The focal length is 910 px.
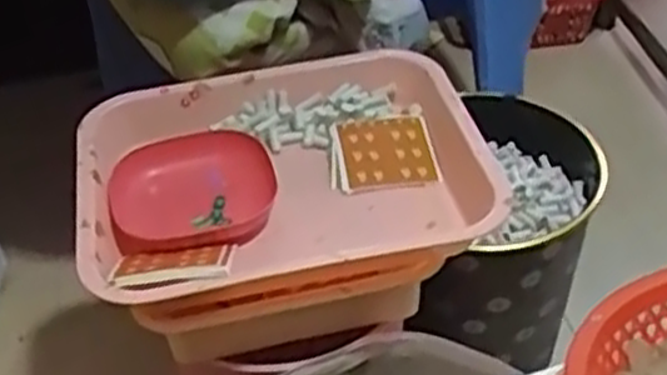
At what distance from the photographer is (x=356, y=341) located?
744 mm

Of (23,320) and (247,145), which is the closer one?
(247,145)

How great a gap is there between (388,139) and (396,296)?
0.149m

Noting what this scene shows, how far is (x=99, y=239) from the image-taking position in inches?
27.87

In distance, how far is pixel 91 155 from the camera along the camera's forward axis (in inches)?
30.75

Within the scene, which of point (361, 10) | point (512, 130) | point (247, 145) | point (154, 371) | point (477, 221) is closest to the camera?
point (477, 221)

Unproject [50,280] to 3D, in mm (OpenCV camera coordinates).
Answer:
(-377, 124, 1194)

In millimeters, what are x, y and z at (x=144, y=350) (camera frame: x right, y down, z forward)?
(-236, 204, 1128)

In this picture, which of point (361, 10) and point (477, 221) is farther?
point (361, 10)

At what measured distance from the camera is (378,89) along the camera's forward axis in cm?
85.0

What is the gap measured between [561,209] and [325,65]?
0.914 feet

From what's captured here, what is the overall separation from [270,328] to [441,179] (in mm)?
189

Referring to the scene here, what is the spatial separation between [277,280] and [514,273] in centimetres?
29.0

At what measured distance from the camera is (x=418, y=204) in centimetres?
75.4

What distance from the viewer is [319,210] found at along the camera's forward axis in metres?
0.757

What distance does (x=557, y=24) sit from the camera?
1504mm

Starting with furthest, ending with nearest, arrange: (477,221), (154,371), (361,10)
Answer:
1. (154,371)
2. (361,10)
3. (477,221)

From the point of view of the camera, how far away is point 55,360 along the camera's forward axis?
1126 mm

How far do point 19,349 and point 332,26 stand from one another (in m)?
0.577

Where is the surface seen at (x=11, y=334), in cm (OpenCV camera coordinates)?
(-41.3, 18.9, 114.9)

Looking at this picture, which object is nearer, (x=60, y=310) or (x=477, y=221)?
(x=477, y=221)

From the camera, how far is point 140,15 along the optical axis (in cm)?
88.8

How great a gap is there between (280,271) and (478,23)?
42.1 centimetres
